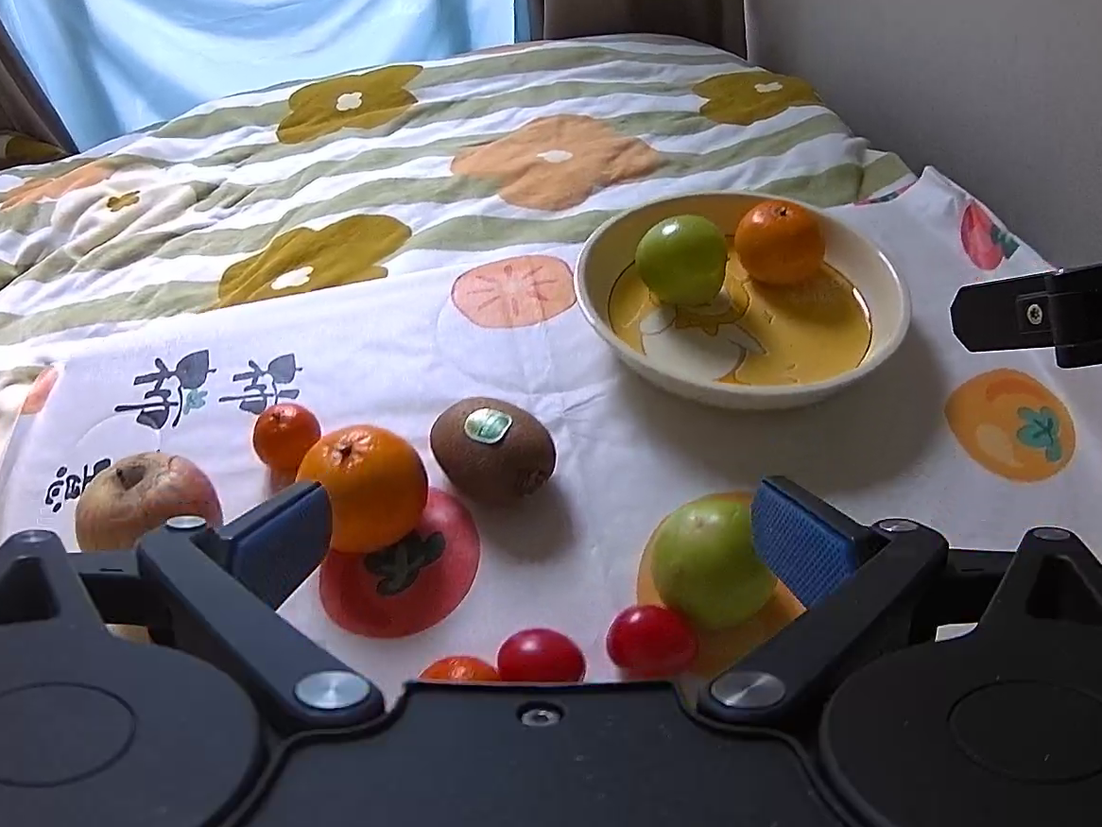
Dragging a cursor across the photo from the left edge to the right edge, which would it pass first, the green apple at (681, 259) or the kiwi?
The kiwi.
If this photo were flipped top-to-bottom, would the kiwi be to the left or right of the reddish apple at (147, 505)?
Right.
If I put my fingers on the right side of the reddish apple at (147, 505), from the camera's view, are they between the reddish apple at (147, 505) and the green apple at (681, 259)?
Yes.
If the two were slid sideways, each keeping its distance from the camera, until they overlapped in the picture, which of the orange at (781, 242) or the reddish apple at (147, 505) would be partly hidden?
The orange.
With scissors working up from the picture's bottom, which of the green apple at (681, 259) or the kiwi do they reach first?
The kiwi.
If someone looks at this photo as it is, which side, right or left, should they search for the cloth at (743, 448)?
Right.
